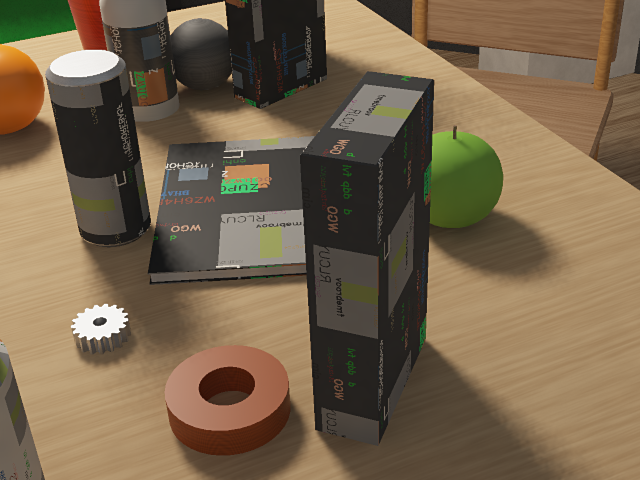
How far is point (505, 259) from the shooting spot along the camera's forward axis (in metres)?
0.657

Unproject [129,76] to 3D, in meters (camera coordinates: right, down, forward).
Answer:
(-0.167, -0.144, 0.830)

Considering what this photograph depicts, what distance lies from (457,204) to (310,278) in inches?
8.51

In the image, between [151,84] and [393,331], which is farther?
[151,84]

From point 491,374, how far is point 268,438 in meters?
0.139

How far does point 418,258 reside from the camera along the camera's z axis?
52.9cm

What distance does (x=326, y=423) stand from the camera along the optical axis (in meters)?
0.521

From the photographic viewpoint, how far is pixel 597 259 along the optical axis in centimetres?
65.3

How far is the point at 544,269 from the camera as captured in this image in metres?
0.646

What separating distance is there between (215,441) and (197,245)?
0.630 ft

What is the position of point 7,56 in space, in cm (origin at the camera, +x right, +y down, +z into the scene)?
(-26.7, -15.7, 80.8)

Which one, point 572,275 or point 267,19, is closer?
point 572,275

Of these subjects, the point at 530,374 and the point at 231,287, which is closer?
the point at 530,374

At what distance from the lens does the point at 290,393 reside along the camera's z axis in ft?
1.817

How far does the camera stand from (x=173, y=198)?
0.722 m

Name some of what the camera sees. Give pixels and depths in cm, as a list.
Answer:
- book [230, 212]: 70.2 cm
- gear [101, 329]: 59.0 cm

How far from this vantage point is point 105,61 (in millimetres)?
632

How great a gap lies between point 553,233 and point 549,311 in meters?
0.092
